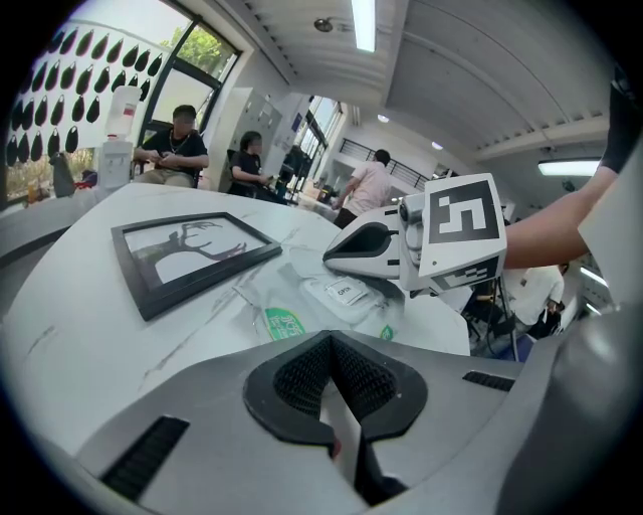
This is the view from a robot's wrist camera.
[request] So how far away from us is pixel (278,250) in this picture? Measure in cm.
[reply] ~23.8 cm
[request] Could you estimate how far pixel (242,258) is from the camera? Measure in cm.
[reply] ~17.0 cm
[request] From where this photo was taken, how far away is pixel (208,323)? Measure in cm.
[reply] ~9.8 cm
